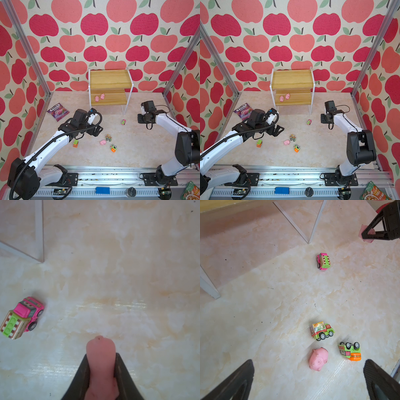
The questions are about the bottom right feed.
Can you tell how far the green truck @ column 321, row 330 is from the camera? A rough figure will do.
Answer: 26cm
If the gripper were to line up with the green truck @ column 321, row 330, would it shift left or right?
Answer: Right
